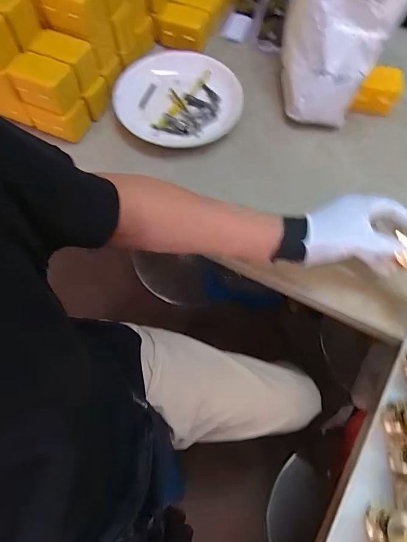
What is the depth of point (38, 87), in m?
0.509
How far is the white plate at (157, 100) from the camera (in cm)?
61.0
